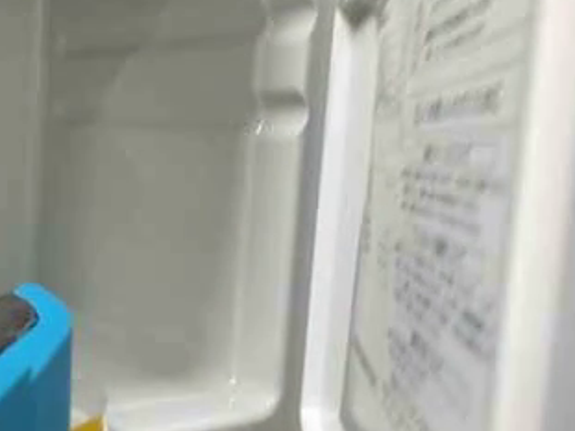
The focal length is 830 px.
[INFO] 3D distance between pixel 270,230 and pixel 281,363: 2.4 inches
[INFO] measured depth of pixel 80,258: 20.4 inches
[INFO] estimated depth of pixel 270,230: 15.1 inches
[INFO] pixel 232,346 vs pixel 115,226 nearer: pixel 232,346
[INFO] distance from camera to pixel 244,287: 15.6 inches
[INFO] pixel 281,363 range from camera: 14.8 inches
